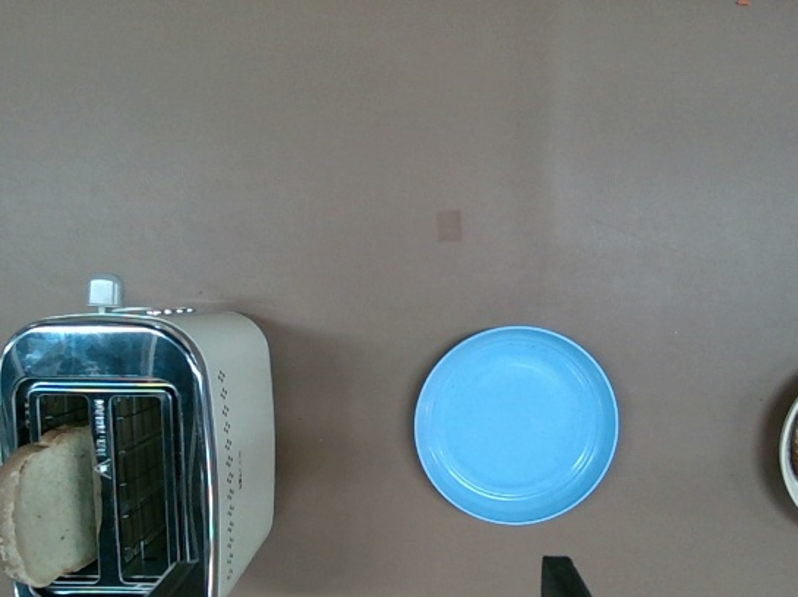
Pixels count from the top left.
Prompt: Exchanging the bread slice at column 46, row 511 with the toaster at column 169, row 387, does the bread slice at column 46, row 511 travel toward the image's right or left side? Format: JSON
Response: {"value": "right"}

Prompt: The arm sets a ruler down so it separates the toaster at column 169, row 387 from the bread slice at column 46, row 511. Which side of the ruler is the bread slice at column 46, row 511 on in the image, right or left? Format: JSON
Response: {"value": "left"}

